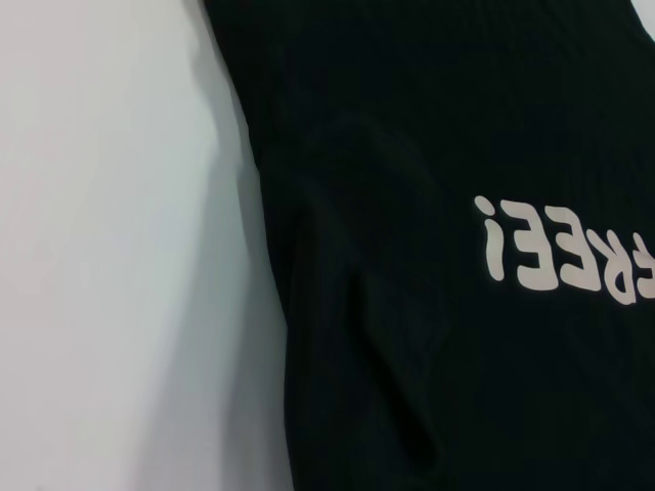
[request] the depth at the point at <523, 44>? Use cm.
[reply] 45.9 centimeters.
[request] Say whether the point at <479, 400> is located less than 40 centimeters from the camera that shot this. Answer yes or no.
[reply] yes
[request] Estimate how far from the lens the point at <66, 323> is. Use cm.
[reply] It's roughly 19.3 centimeters from the lens.
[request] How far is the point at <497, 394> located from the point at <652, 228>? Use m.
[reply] Roughly 0.233 meters.
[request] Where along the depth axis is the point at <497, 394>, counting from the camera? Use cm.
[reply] Depth: 28.5 centimeters.
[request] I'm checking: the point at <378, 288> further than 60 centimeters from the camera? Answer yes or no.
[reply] no
